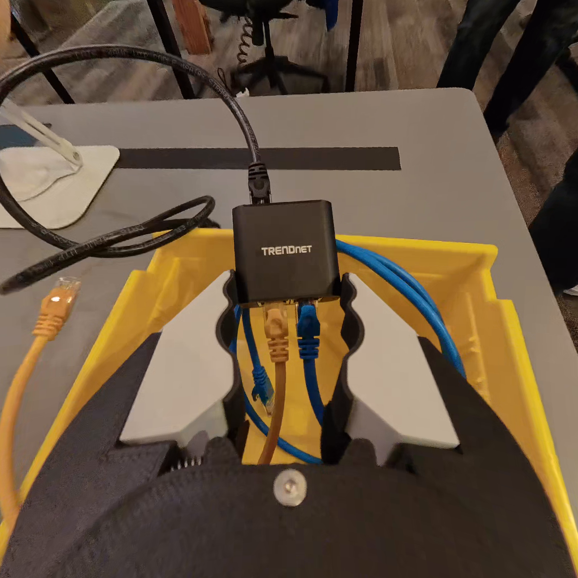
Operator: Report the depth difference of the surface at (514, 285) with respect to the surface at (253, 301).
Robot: Roughly 12 centimetres
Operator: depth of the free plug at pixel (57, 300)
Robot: Roughly 15 centimetres
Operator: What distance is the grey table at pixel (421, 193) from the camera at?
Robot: Roughly 32 centimetres
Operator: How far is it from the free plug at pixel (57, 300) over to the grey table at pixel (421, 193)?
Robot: Roughly 35 centimetres
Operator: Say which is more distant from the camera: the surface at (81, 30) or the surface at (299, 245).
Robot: The surface at (81, 30)
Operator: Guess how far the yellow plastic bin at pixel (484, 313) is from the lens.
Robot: Roughly 15 centimetres
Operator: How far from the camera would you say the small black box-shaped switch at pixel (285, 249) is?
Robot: Roughly 14 centimetres
